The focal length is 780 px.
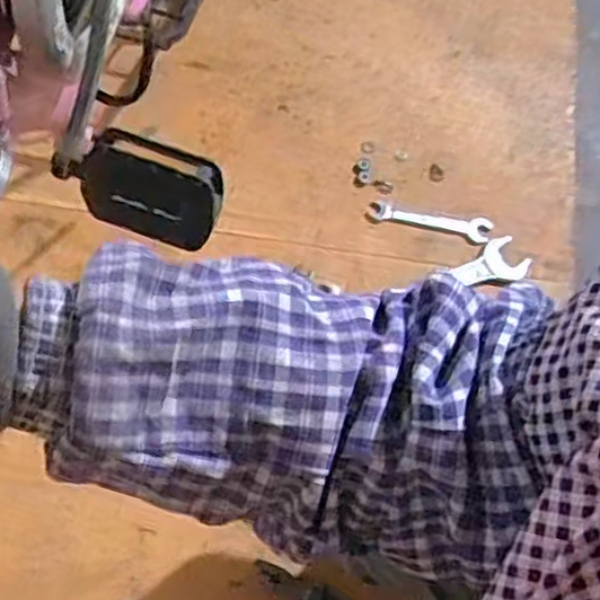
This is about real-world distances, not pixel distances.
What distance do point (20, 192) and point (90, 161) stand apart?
0.481 meters

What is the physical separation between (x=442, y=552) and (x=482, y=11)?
95.4 centimetres

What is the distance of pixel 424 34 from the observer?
3.639 feet

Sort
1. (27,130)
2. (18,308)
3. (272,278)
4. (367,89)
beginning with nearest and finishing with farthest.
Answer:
(18,308)
(272,278)
(27,130)
(367,89)

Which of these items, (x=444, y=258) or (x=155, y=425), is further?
(x=444, y=258)

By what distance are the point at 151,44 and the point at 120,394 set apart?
679 millimetres

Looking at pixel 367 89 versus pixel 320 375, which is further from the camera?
pixel 367 89

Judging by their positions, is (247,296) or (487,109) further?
(487,109)

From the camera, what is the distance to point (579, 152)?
108.4 cm

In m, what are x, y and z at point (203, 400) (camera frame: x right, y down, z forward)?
(-0.040, 0.042, 0.318)

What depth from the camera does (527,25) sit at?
3.682 ft

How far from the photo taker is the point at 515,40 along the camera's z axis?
3.670 ft

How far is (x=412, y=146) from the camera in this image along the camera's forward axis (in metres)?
1.043

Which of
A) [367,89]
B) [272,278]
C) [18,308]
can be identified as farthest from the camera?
[367,89]

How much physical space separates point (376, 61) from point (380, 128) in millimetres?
106

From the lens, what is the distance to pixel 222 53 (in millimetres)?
1047

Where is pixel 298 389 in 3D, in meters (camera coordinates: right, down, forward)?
(-0.001, 0.037, 0.319)

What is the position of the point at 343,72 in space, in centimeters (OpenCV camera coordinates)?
(5.9, -30.8, 107.2)

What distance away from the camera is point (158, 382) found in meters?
0.309

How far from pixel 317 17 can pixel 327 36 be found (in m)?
0.033

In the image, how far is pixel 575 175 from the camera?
1.073 metres

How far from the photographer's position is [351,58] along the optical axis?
1078 millimetres

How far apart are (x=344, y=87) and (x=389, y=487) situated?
820mm
